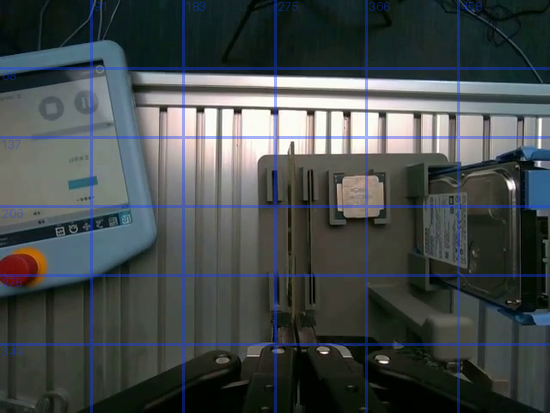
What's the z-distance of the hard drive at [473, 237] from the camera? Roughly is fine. Roughly 262 millimeters
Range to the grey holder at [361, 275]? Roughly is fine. Roughly 363 millimeters
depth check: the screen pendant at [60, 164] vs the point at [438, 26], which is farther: The point at [438, 26]
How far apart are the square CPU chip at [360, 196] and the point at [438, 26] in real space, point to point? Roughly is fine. Roughly 1193 millimeters
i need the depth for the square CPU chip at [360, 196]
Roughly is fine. Roughly 349 millimeters
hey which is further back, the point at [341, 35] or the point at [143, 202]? The point at [341, 35]
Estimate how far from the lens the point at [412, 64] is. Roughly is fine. Roughly 1201 millimeters
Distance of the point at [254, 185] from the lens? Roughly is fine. Roughly 364 millimeters
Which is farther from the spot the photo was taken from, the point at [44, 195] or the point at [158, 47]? The point at [158, 47]
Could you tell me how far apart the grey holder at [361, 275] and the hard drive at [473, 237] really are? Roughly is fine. Roughly 128 millimeters
